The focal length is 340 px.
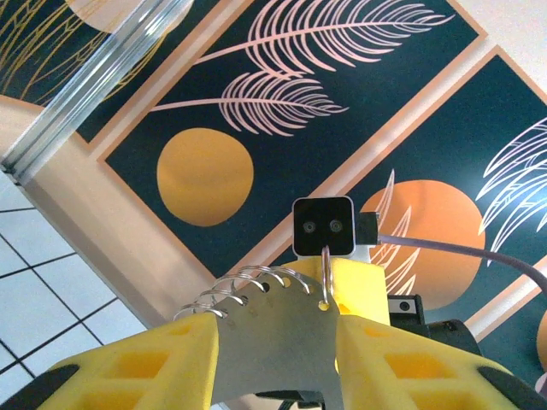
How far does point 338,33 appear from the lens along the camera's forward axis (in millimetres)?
566

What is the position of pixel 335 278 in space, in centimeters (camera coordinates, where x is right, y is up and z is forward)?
(2.5, -2.8, 13.4)

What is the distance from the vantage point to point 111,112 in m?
0.61

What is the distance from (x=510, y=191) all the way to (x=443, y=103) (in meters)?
0.19

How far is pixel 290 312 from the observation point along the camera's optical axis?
140 mm

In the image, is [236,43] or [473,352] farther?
[236,43]

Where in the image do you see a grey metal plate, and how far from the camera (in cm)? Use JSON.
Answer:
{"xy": [282, 342], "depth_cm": 14.1}

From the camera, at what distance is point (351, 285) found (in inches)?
5.42

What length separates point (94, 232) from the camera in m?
0.64

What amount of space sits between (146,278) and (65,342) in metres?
0.23

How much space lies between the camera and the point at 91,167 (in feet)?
2.06

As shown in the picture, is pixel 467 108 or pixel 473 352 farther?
pixel 467 108

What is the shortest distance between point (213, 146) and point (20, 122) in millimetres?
326

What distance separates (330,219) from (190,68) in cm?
47.8

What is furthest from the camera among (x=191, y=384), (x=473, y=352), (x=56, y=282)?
(x=56, y=282)

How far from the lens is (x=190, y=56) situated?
59.3cm

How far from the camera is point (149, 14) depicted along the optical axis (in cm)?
56.9

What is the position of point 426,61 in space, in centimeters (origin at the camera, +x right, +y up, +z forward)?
(25.7, 24.2, 55.6)
